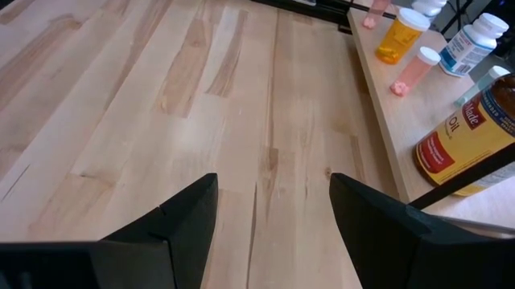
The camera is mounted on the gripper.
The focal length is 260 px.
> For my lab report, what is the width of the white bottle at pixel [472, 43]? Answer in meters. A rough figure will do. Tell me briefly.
roughly 0.05 metres
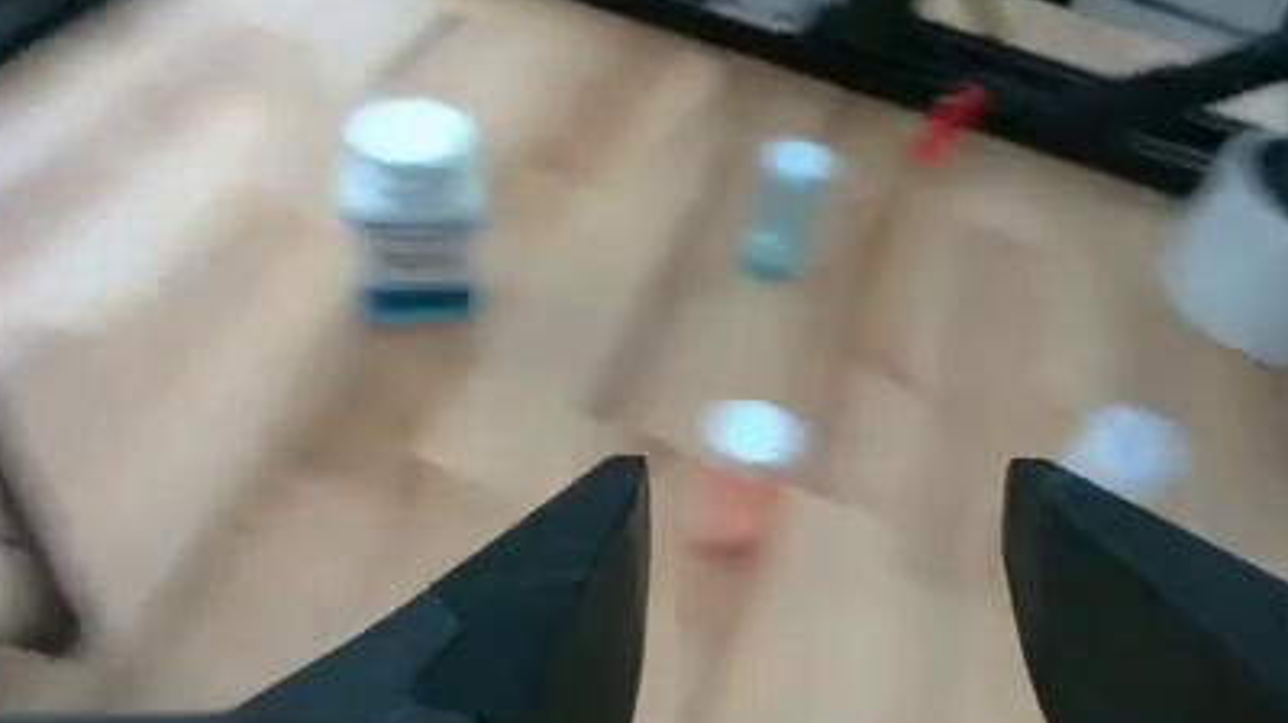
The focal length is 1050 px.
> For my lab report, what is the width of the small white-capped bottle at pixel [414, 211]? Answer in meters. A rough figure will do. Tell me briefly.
roughly 0.05 metres
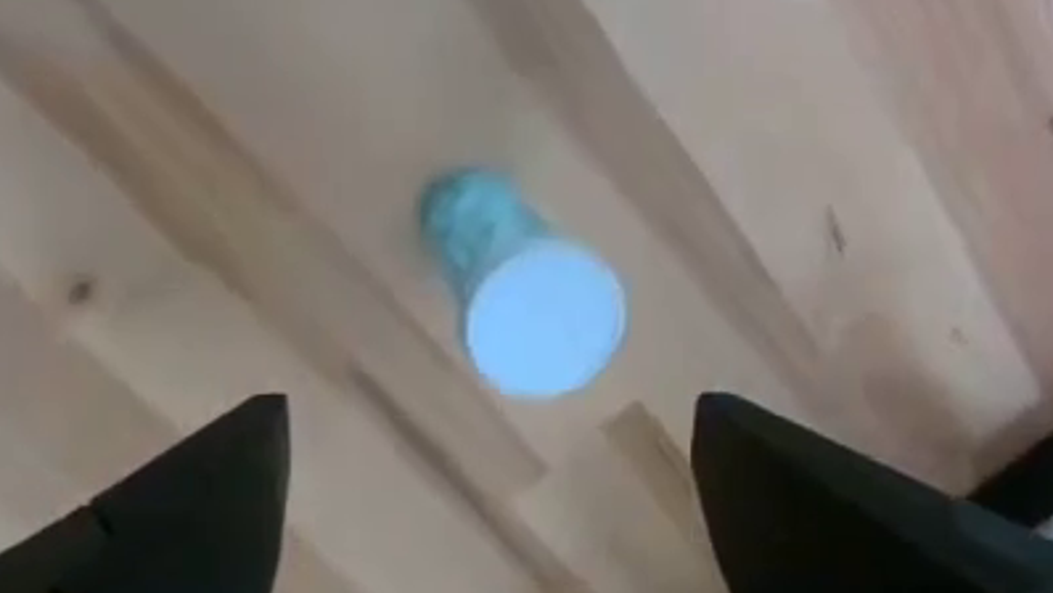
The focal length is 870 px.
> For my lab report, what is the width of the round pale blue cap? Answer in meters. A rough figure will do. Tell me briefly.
roughly 0.03 metres
